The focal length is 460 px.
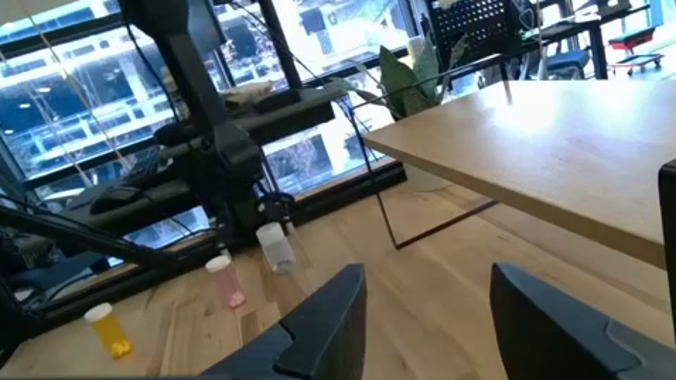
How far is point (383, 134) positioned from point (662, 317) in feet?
0.984

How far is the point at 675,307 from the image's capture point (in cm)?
15.6

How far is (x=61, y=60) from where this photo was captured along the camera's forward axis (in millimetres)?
3170

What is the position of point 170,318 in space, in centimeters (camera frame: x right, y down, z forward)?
(-21.0, 16.4, 60.6)

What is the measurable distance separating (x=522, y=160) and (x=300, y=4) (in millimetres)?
3266

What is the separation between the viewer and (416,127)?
47.2 centimetres

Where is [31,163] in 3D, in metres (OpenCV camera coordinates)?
(-2.018, -0.175, 3.296)

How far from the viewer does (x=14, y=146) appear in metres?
3.246

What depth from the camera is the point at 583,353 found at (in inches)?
2.40

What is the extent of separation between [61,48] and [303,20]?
1553mm

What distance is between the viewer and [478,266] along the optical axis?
0.471m

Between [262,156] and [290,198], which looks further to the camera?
[290,198]

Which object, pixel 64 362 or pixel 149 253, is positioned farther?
pixel 149 253

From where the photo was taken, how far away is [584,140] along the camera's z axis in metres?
0.280

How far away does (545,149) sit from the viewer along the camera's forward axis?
29.1 cm

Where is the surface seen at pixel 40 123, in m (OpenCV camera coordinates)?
(-1.925, -0.431, 3.236)

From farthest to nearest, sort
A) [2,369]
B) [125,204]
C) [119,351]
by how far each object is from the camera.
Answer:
[125,204] → [2,369] → [119,351]

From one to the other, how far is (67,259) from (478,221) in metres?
0.723

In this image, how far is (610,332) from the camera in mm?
65

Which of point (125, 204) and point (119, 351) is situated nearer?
point (119, 351)

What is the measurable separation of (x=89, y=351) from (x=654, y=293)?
63.1 centimetres

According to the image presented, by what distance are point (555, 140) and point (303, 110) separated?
915mm

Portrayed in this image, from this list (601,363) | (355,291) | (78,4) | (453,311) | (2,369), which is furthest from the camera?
(78,4)
